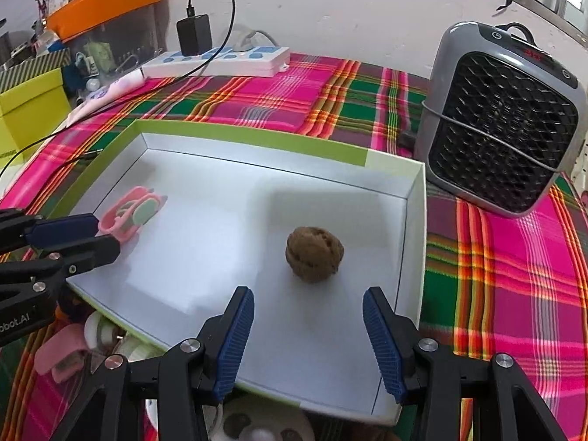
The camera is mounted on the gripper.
**What's the distance from my viewpoint to the brown walnut at column 315, row 254? Reply in plain English.**
From the lens, the brown walnut at column 315, row 254 is about 13.1 cm away.

**Find the true width of the brown walnut at column 315, row 254. Reply in plain English.**
The brown walnut at column 315, row 254 is approximately 2.8 cm in width.

**Can you tell me which is farther away, the pink clip at column 133, row 212 or the grey fan heater at column 505, row 125? Reply in plain English.**
For the pink clip at column 133, row 212 versus the grey fan heater at column 505, row 125, the deeper object is the pink clip.

